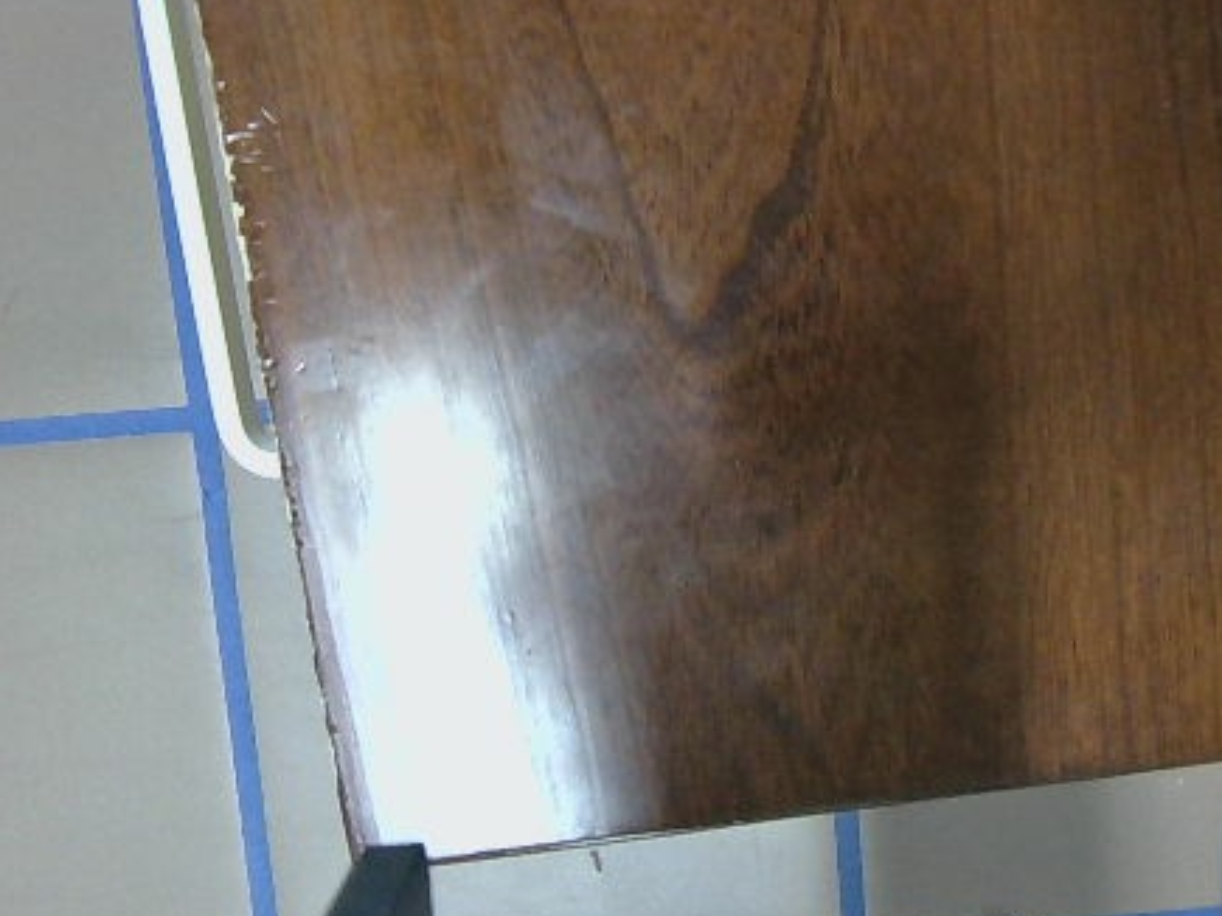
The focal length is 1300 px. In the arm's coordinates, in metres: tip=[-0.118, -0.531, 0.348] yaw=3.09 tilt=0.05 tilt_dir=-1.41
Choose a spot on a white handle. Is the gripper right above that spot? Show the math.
White handle: pixel (192, 198)
Where the gripper would land: (783, 603)
Error right in the picture ≈ -0.158 m
Error up in the picture ≈ 0.103 m
Picture right, in the arm's axes = (cos(yaw), sin(yaw)) = (cos(3.09), sin(3.09)) = (-0.999, 0.052)
Picture up, in the arm's axes = (-sin(yaw), cos(yaw)) = (-0.052, -0.999)
Move = error right × picture right + error up × picture up = -0.158 × (-0.999, 0.052) + 0.103 × (-0.052, -0.999) = (0.152, -0.111) m
Goal = tip + move = (-0.118, -0.531) + (0.152, -0.111) = (0.034, -0.642) m
Length of the move = √(0.152² + (-0.111)²) = 0.188 m
Lined up (within 0.02 m)? 0.188 ≥ 0.02, so no
